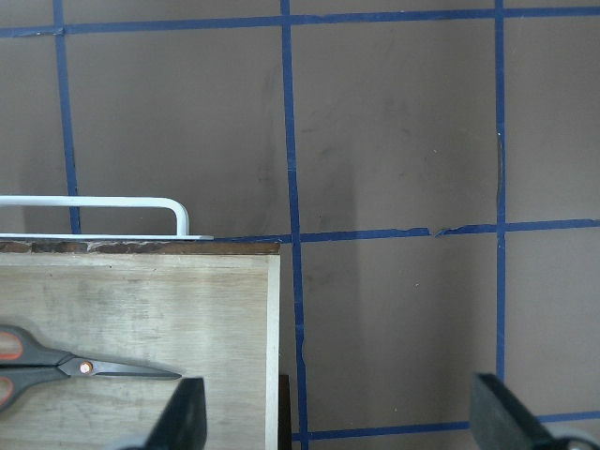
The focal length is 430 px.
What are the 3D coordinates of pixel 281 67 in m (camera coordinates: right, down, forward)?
(-0.026, -0.170, 0.476)

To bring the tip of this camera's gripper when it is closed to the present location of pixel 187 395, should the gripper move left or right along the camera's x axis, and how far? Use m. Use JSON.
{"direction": "left", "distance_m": 0.046}

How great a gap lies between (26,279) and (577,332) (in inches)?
23.34

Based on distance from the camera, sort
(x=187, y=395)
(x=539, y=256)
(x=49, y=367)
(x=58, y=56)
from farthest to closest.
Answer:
(x=539, y=256) > (x=58, y=56) > (x=49, y=367) > (x=187, y=395)

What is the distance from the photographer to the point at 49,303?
0.371 m

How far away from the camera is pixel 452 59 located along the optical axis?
48.3cm

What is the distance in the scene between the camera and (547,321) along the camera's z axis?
517 millimetres

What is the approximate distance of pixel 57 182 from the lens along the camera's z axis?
47.7cm

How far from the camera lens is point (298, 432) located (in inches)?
20.35

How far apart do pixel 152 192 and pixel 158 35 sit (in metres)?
0.170

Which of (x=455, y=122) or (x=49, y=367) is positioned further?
(x=455, y=122)

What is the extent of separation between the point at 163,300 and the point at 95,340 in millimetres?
67

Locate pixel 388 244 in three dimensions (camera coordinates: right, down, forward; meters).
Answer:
(0.096, 0.025, 0.500)

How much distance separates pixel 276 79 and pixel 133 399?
0.347 metres

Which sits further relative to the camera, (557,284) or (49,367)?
(557,284)

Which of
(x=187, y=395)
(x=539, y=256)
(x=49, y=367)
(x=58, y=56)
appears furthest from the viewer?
(x=539, y=256)

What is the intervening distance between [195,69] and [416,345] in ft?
1.321

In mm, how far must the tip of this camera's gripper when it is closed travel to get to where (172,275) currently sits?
249

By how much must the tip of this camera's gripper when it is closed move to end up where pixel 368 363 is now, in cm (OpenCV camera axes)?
(6.4, 10.7, 35.3)

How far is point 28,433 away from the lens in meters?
0.370

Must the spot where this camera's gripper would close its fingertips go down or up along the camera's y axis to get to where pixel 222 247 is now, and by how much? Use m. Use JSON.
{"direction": "up", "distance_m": 0.042}

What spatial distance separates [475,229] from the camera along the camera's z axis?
0.502 meters

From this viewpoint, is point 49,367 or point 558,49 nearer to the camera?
point 49,367

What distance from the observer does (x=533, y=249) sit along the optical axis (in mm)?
508

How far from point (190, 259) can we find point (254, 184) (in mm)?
179

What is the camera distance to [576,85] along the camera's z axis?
1.612ft

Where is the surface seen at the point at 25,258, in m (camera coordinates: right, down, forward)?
(-0.208, 0.027, 0.321)
